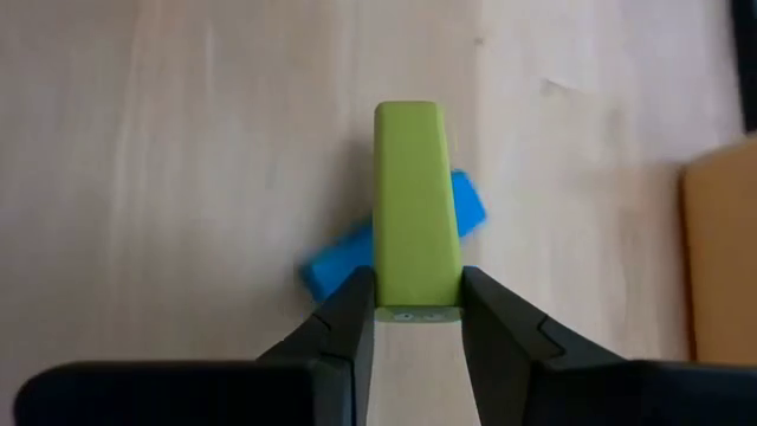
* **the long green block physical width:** 23 mm.
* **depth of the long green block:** 112 mm.
